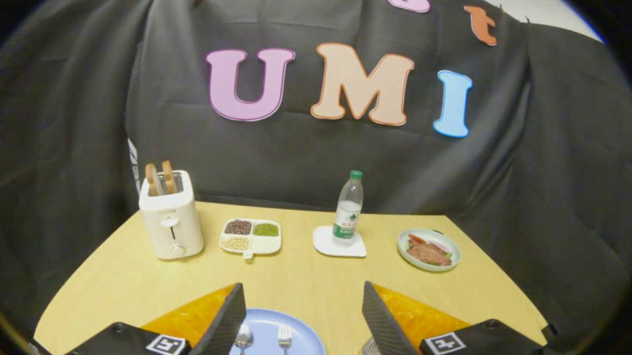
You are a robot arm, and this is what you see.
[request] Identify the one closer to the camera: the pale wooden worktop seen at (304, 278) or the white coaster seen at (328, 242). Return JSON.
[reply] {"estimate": "pale wooden worktop"}
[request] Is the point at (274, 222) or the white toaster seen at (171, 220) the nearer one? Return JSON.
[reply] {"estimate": "white toaster seen at (171, 220)"}
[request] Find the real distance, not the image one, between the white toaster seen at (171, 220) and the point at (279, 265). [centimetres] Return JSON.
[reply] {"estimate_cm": 27.1}
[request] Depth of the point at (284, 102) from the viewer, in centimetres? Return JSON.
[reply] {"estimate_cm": 72.7}
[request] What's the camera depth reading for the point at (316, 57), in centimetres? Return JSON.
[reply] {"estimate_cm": 68.3}
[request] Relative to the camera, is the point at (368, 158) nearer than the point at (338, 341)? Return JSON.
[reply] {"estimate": false}
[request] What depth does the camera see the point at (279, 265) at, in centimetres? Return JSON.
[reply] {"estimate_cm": 51.4}
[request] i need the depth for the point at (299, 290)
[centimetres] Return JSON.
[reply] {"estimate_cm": 43.6}
